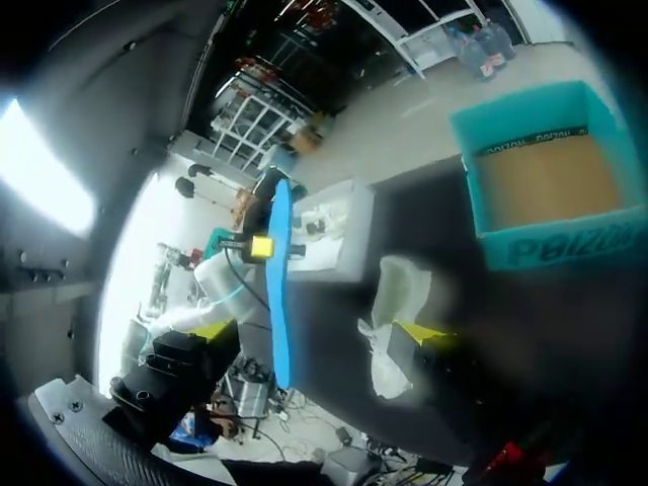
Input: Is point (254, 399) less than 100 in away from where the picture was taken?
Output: yes
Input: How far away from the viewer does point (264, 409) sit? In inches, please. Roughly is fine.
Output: Looks like 66 in.
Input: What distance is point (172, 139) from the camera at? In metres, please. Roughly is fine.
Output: Roughly 3.73 m.
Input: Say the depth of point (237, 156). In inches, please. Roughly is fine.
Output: Point (237, 156) sits about 181 in away.
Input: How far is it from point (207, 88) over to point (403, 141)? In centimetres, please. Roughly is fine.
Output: I get 431 cm.
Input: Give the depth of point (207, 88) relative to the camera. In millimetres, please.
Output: Looks like 3248 mm.
